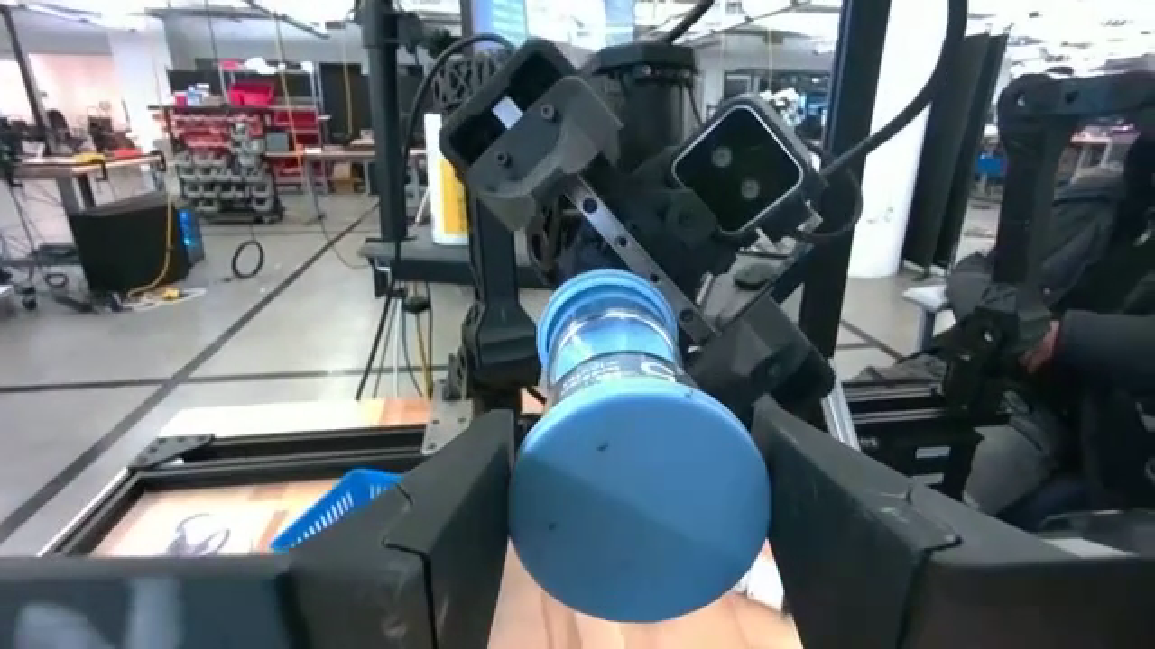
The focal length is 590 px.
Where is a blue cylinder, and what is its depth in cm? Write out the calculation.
Position in the image: (639, 487)
Edges: (533, 431), (765, 471)
Apparent size = sqrt((765 - 533)^2 + (471 - 431)^2) = 235 px
Actual size ≈ 3.7 cm
Depth = focal length * actual size / apparent size = 590 * 3.7 / 235 = 9.3 cm
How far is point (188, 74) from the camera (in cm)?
461.3
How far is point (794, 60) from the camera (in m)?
4.159
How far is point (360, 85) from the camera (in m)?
4.971
